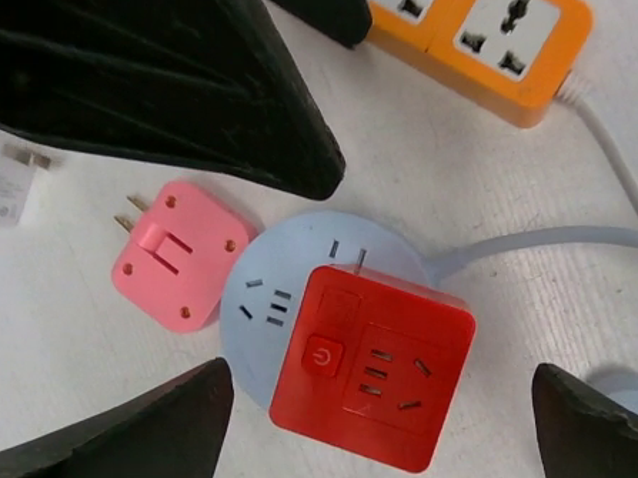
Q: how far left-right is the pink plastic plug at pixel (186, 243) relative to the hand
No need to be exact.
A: 4 inches to the left.
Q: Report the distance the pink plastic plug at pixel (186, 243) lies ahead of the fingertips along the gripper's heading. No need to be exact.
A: Approximately 4 inches.
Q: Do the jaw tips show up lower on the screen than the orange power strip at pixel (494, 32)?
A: Yes.
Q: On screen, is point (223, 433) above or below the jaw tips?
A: Below.
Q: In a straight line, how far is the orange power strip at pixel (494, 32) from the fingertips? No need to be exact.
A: Approximately 6 inches.
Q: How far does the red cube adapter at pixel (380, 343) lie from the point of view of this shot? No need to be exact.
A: Approximately 7 inches.
